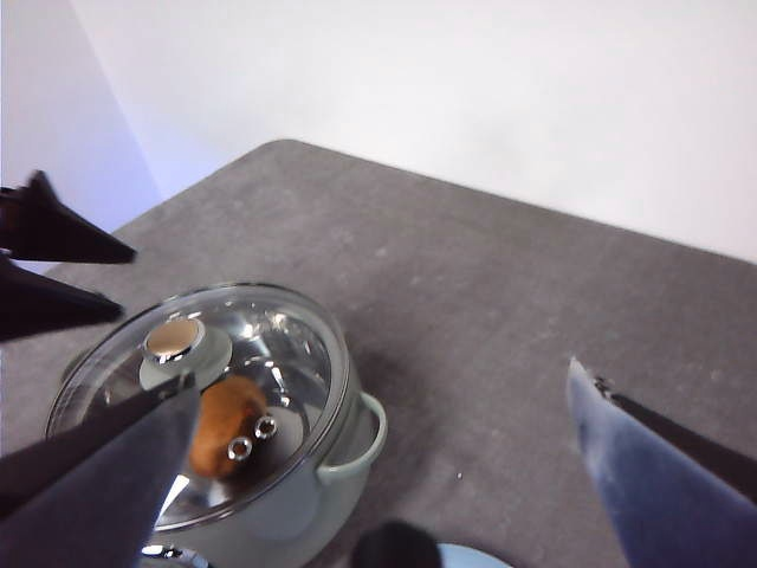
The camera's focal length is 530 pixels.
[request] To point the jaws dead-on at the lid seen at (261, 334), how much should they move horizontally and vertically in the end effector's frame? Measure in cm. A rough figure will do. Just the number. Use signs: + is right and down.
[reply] (-12, 16)
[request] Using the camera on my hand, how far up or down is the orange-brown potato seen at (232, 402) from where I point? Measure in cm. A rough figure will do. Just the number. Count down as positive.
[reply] 19
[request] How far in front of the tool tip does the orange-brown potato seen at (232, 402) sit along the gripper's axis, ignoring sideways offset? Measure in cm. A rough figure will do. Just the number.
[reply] 27
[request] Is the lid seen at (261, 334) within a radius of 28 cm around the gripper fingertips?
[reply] nope
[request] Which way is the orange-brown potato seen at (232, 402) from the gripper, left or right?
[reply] left
